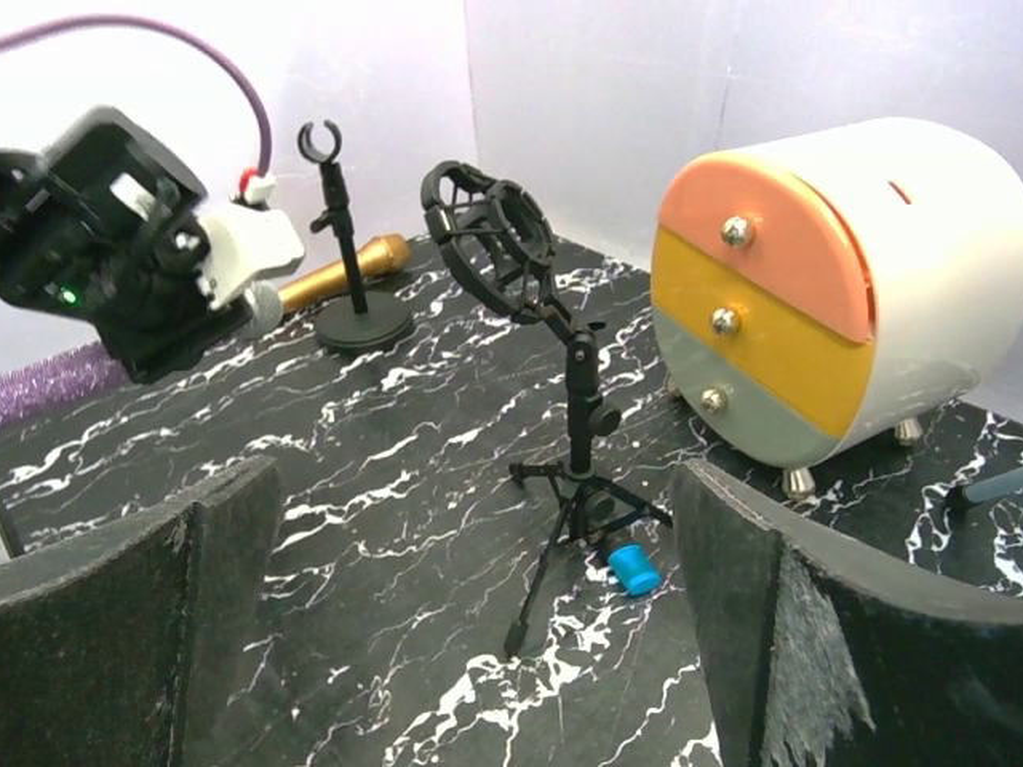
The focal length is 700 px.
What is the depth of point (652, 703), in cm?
43.3
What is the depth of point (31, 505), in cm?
60.7
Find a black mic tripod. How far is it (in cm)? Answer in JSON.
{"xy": [577, 432], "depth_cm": 44.5}
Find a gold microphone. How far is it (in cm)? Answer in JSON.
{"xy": [382, 254], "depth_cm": 87.4}
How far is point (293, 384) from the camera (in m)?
0.725
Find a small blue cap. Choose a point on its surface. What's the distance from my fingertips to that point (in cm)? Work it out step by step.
Where the fingertips would meet: at (472, 473), depth ≈ 14.9 cm
Small blue cap: at (633, 569), depth ≈ 49.4 cm
Forward = object depth - fingertip depth = 49.4 - 14.9 = 34.5 cm
Right of the fingertips ≈ 9.6 cm
Down from the fingertips ≈ 11.0 cm
Straight-line distance = sqrt(forward^2 + right^2 + down^2) = sqrt(34.5^2 + 9.6^2 + 11.0^2) = 37.5 cm
